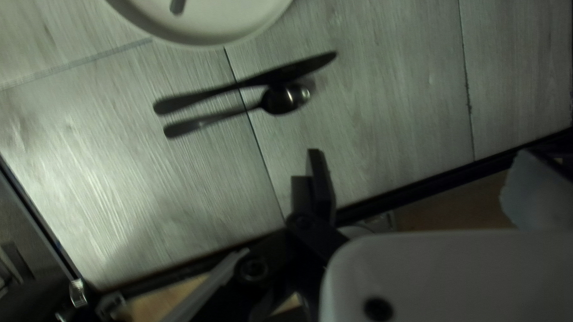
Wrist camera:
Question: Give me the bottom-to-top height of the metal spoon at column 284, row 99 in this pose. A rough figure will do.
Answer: 21 millimetres

